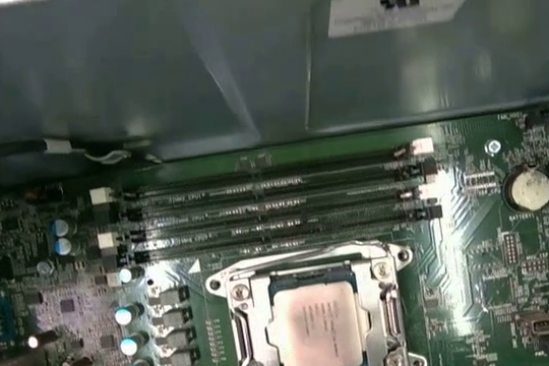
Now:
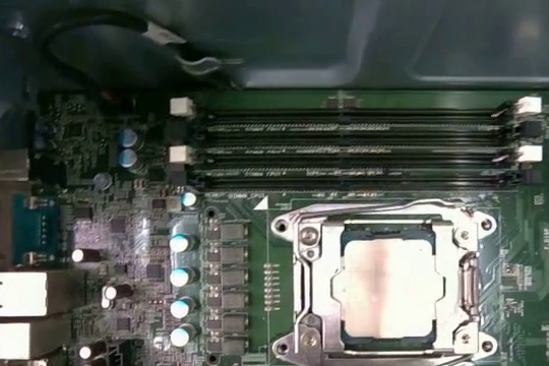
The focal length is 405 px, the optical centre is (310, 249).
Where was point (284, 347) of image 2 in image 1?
out of view
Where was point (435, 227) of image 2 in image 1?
[354, 266]
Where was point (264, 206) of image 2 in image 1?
[197, 269]
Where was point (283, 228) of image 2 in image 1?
[217, 286]
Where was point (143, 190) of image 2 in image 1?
[85, 270]
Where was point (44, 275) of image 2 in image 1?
out of view
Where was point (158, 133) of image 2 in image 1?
[89, 215]
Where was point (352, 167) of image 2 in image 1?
[272, 221]
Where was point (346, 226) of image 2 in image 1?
[272, 277]
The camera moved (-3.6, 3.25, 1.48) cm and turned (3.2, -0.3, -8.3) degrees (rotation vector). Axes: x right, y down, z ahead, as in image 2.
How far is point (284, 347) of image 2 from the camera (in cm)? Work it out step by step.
Match in image 1: out of view, so can't triangulate
Depth ≈ 18.7 cm
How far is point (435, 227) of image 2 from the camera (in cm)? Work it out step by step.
Match in image 1: (354, 266)
Lens distortion: small
Without the rotation = (354, 266) rotated by (-3.2, 0.3, 8.3) degrees = (352, 295)
Parallax in x = 352 - 435 = -83 px
Pixels from centre = 352 - 310 = 42 px
Depth = (focal length * move right - pixels from centre * move ahead) / parallax = (405 * (-3.6) - 42 * 1.48) / (-83) = (-1458 - 62.16) / (-83) = -1520.16 / (-83) = 18.3 cm
